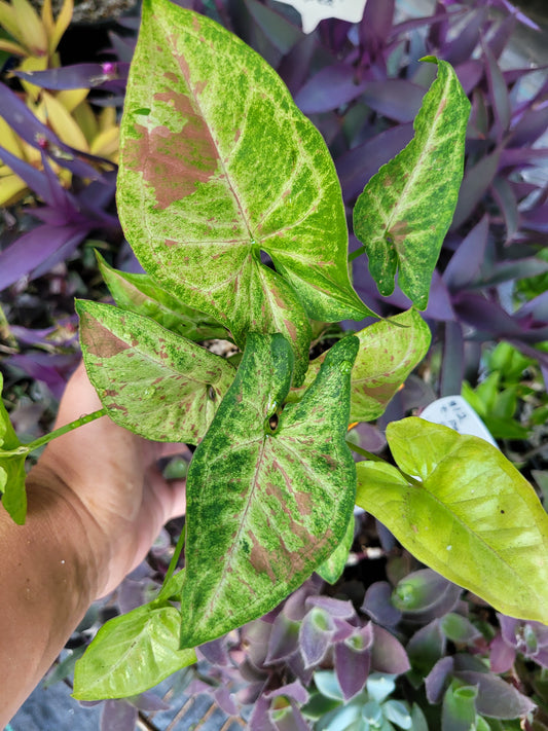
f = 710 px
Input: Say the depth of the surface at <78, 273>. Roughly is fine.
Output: approximately 23 inches
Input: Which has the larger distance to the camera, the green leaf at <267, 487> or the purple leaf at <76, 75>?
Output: the purple leaf
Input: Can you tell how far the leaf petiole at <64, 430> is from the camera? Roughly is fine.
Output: approximately 12 inches
